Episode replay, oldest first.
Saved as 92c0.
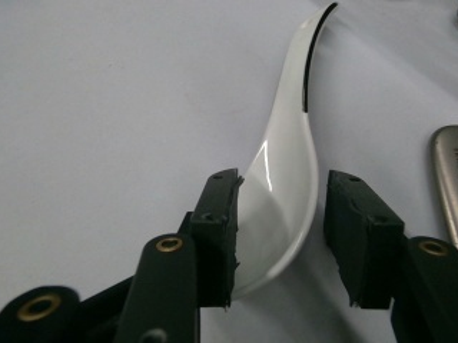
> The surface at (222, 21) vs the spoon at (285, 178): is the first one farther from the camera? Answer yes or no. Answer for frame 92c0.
Yes
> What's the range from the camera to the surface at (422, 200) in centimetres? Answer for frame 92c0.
About 10.6 cm
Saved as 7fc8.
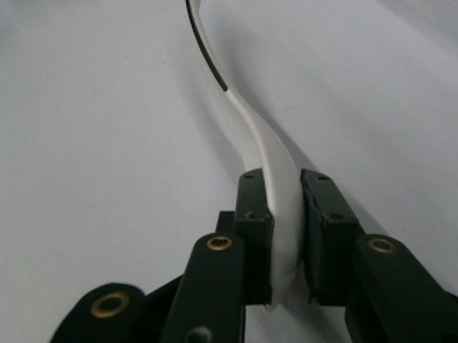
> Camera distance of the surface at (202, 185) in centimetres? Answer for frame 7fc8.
About 12.5 cm
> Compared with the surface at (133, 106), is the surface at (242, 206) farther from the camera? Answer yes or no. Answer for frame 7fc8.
No
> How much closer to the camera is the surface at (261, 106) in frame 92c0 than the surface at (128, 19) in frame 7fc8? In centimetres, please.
4.8 cm
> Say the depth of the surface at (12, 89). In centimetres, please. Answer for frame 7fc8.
About 17.8 cm
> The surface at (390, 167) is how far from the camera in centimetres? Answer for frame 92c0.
About 11.3 cm
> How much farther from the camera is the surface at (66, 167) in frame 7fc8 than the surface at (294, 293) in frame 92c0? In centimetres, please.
4.4 cm
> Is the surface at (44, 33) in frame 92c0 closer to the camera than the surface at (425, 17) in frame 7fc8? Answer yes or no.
No
